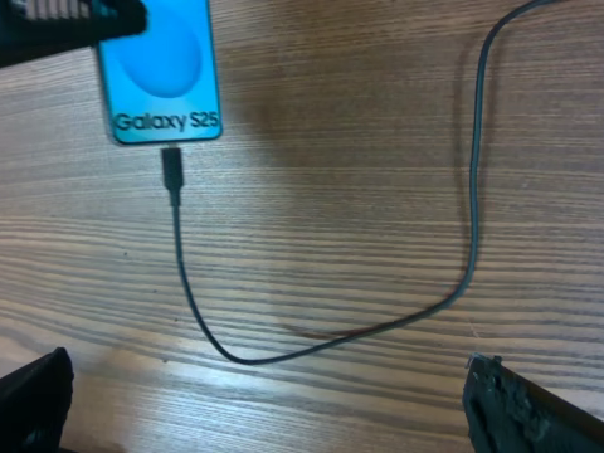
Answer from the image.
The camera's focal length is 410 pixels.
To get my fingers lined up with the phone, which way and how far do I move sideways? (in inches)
Left: 2.5 inches
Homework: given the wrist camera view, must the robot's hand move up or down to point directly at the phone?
Up
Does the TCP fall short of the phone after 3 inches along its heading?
Yes
